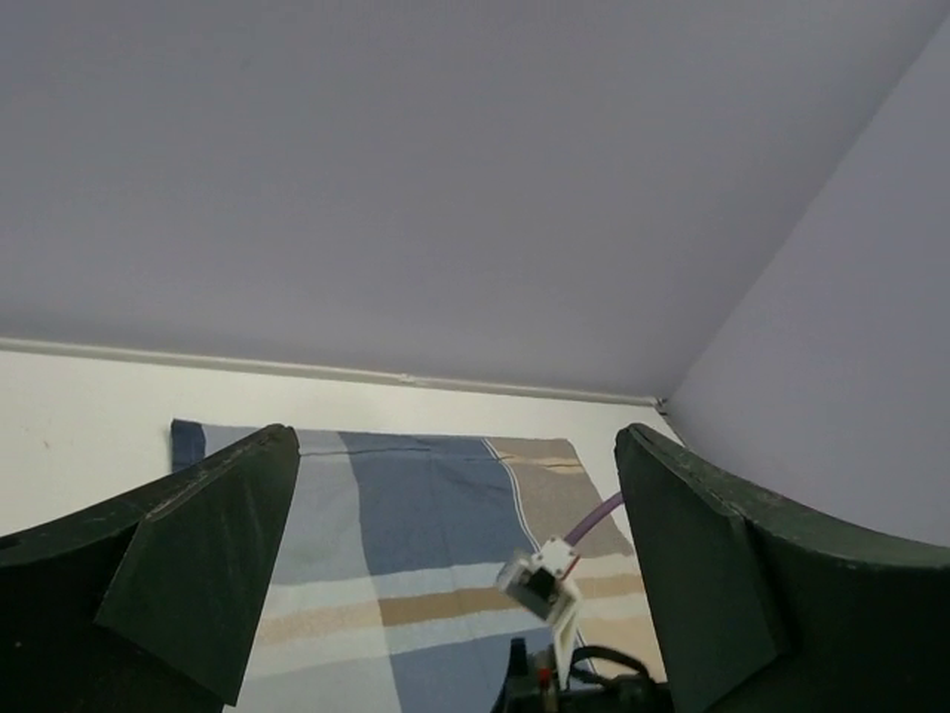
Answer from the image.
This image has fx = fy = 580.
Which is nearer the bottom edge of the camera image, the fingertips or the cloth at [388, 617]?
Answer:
the cloth at [388, 617]
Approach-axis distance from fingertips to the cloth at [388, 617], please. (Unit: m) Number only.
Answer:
0.075
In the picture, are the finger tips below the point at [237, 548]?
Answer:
no
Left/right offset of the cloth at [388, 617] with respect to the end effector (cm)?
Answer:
7.8 left
